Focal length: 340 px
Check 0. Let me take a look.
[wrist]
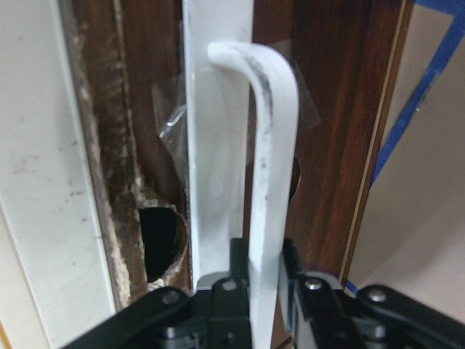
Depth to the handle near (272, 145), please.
I'd say 4.4 inches.

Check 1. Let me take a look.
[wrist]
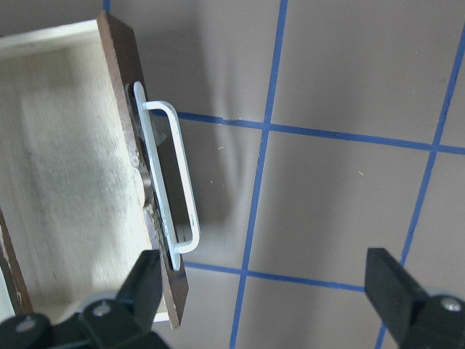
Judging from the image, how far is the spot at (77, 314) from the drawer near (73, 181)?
That's roughly 12.8 inches.

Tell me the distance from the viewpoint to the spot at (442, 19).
The camera is 17.2 inches from the spot at (442, 19).

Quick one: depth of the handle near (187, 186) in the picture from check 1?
It's about 13.9 inches away.

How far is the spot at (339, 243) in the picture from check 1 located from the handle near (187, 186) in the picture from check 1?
I'd say 11.2 inches.

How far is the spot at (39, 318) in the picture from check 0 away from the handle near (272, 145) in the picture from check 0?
4.3 inches or so.

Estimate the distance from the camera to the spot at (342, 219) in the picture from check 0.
Approximately 10.4 inches.

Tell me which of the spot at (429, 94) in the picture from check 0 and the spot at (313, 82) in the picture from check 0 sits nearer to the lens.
The spot at (313, 82) in the picture from check 0, I think.

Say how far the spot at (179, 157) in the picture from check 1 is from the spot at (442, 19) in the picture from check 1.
15.0 inches or so.

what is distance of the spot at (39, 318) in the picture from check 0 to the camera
About 5.0 inches.

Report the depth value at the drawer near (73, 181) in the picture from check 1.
Close to 15.5 inches.

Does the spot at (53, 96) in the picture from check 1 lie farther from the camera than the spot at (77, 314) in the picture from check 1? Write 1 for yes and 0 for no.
1

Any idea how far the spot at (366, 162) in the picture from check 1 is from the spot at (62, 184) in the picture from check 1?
15.8 inches or so.

